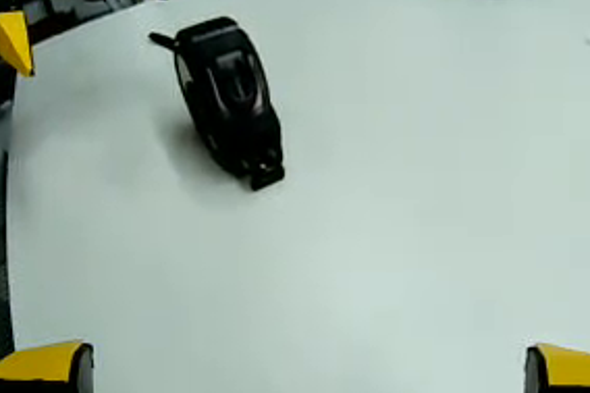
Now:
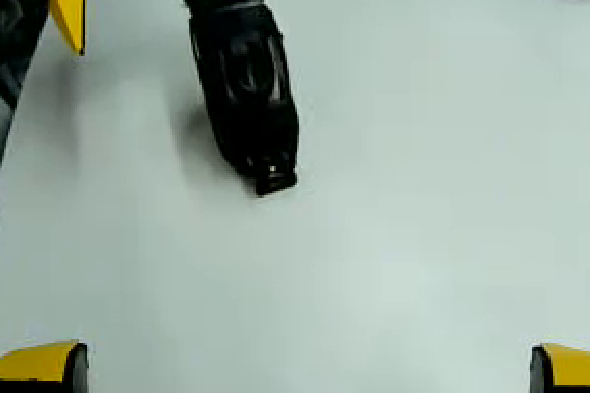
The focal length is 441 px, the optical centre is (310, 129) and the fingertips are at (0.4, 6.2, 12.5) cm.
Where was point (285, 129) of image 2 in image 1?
[269, 132]
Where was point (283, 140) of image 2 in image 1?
[269, 140]
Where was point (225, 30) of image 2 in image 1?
[210, 52]
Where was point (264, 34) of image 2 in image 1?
[245, 52]
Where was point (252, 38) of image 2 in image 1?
[236, 56]
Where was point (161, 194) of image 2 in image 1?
[162, 200]
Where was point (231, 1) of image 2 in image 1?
[210, 28]
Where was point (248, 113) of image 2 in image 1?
[234, 122]
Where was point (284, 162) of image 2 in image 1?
[272, 159]
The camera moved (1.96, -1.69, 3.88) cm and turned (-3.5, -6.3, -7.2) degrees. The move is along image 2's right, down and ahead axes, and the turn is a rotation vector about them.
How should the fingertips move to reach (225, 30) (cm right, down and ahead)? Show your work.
Same point in image 1: (210, 52)
Lens distortion: small
Without the rotation = (210, 52) rotated by (3.5, 6.3, 7.2) degrees = (271, 17)
Parallax in x = 271 - 225 = 46 px
Pixels from centre = 271 - 310 = -39 px
Depth = (focal length × move right - pixels from centre × move ahead) / parallax = (441 × 1.96 - (-39) × 3.88) / 46 = (864.36 - (-151.32)) / 46 = 1015.68 / 46 = 22.1 cm
Right of the camera ≈ -4.4 cm
Down from the camera ≈ -5.2 cm
From the fingertips = (right, down, depth) - fingertips = (-4.4, -5.2, 22.1) - (0.4, 6.2, 12.5) = (-4.8, -11.4, 9.6) cm
Would the fingertips close on that exact spot? no
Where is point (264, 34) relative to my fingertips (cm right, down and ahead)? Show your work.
Same point in image 1: (245, 52)
Lens distortion: small
Without the rotation = (245, 52) rotated by (3.5, 6.3, 7.2) degrees = (305, 20)
Parallax in x = 305 - 264 = 41 px
Pixels from centre = 305 - 310 = -5 px
Depth = (focal length × move right - pixels from centre × move ahead) / parallax = (441 × 1.96 - (-5) × 3.88) / 41 = (864.36 - (-19.4)) / 41 = 883.76 / 41 = 21.6 cm
Right of the camera ≈ -2.3 cm
Down from the camera ≈ -4.8 cm
From the fingertips = (right, down, depth) - fingertips = (-2.3, -4.8, 21.6) - (0.4, 6.2, 12.5) = (-2.7, -11.0, 9.1) cm
Would the fingertips close on that exact spot? no
